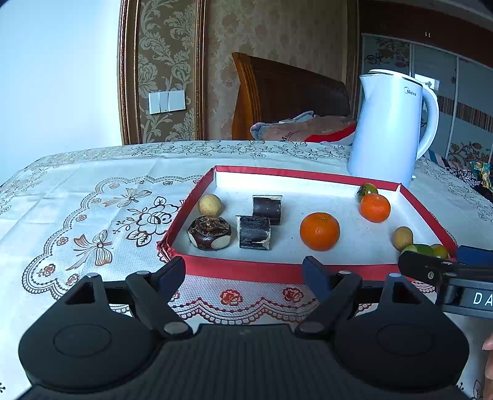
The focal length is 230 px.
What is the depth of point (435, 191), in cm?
39.4
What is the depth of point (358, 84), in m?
2.83
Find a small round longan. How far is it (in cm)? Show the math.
Position in the image: (210, 205)
Edge pixels: (198, 204), (222, 204)
Size in the image = 222 − 198 = 24 px
Actual size ≈ 2.8 cm
Distance from the camera = focal length × actual size / size in the image = 230 × 2.8 / 24 = 26.8 cm
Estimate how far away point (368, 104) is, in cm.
36.5
